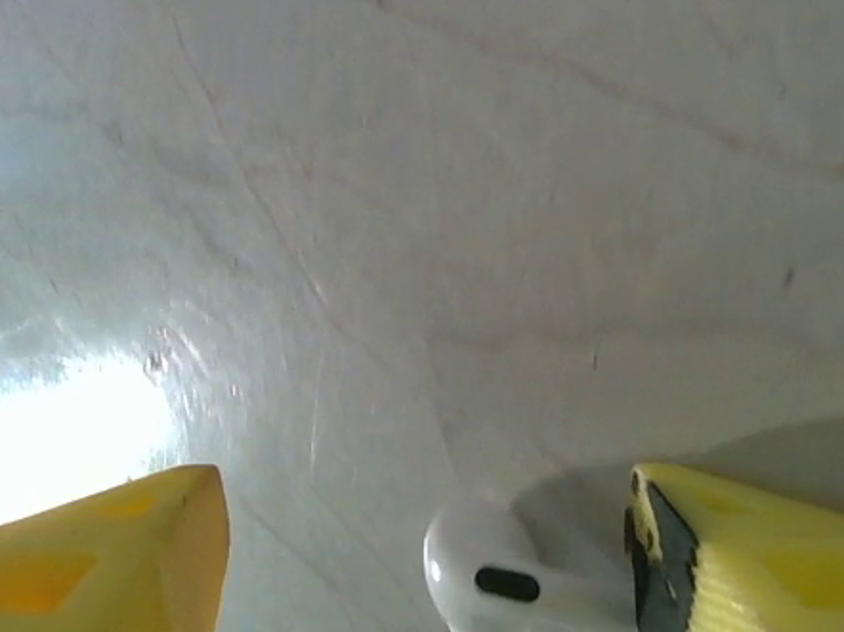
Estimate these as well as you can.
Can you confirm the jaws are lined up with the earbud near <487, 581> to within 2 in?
yes

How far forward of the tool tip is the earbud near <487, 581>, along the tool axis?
For the fingertips to be even with the earbud near <487, 581>, the arm must advance 6 mm.

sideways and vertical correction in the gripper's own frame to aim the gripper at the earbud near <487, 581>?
The sideways and vertical offset from the gripper's axis to the earbud near <487, 581> is 9 mm to the right and 21 mm down.

